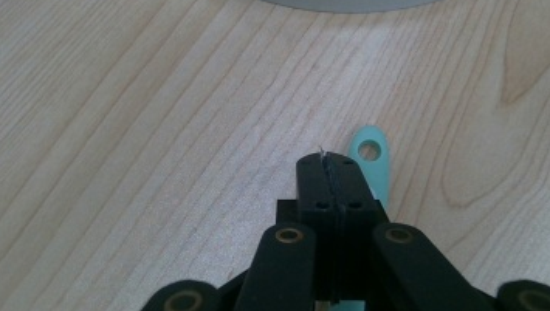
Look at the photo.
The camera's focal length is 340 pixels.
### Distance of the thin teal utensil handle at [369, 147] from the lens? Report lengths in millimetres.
115

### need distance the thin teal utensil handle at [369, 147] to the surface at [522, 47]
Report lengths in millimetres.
67

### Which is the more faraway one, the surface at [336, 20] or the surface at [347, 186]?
surface at [336, 20]

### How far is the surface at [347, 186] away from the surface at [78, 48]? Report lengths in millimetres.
118

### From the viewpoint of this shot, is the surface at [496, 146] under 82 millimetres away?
No

